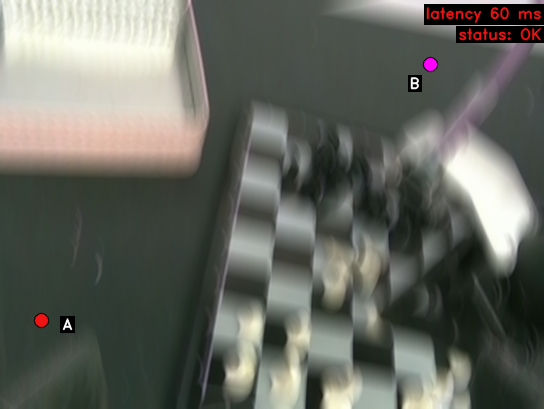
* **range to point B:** 24.3 inches
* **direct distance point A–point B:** 20.5 inches
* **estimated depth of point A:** 12.4 inches
